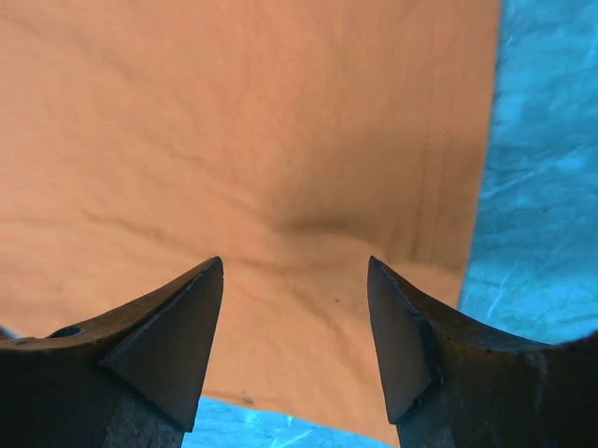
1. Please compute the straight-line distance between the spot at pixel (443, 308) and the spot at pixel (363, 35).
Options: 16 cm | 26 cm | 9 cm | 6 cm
9 cm
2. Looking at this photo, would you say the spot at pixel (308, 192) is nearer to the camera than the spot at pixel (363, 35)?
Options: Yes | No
No
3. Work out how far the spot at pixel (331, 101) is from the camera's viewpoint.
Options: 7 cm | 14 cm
14 cm
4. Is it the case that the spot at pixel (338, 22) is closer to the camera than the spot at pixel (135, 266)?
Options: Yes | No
Yes
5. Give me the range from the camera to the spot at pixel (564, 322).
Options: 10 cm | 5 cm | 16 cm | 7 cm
16 cm
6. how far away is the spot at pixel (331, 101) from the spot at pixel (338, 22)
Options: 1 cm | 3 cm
3 cm
